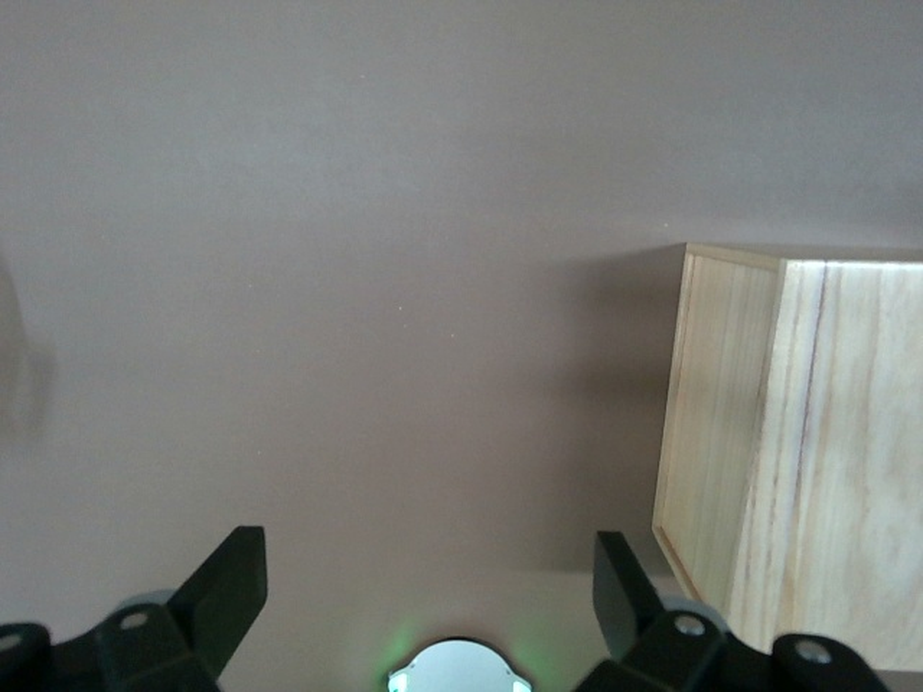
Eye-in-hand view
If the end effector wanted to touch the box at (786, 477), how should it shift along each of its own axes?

26.0 cm right, 5.9 cm down, 26.5 cm forward

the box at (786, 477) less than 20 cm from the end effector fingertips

no

